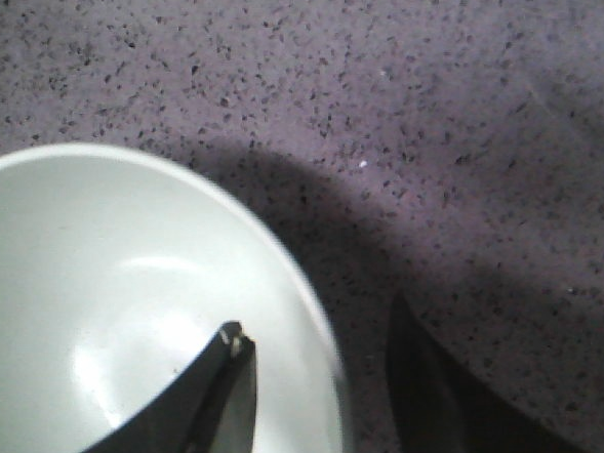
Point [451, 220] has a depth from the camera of 16.0cm.
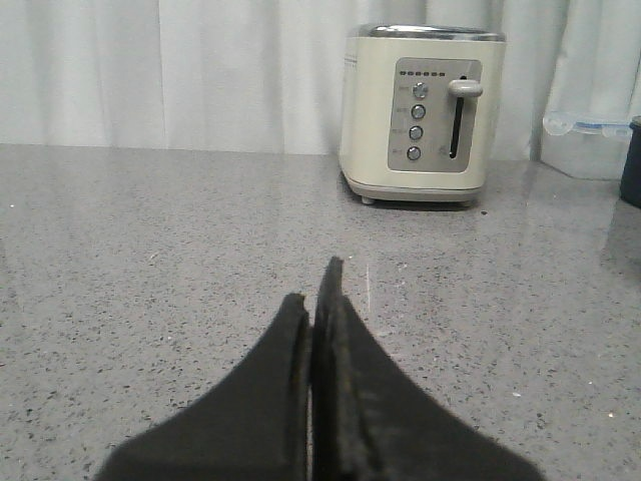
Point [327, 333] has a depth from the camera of 10.5cm.
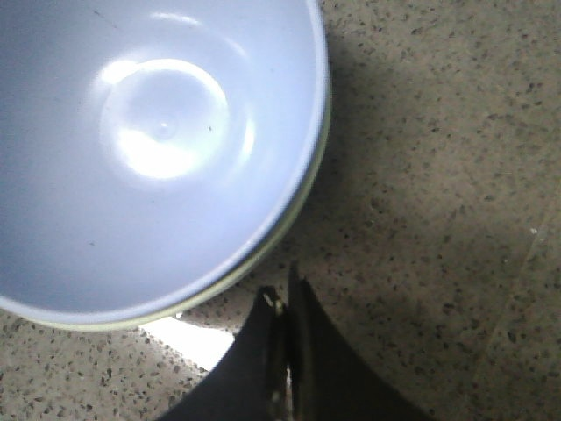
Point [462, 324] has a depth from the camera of 15.6cm.
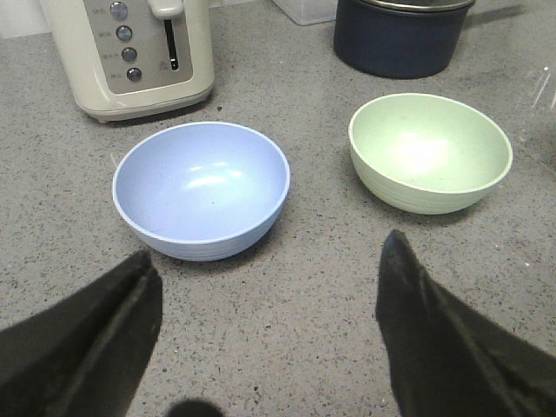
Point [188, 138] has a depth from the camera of 37.5cm.
